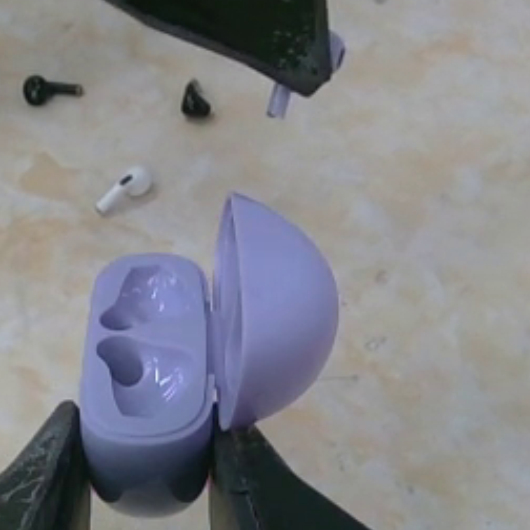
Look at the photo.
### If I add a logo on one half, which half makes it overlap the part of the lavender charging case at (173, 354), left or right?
Left.

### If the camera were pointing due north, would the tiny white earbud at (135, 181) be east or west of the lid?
West.

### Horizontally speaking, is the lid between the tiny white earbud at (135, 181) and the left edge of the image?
No.

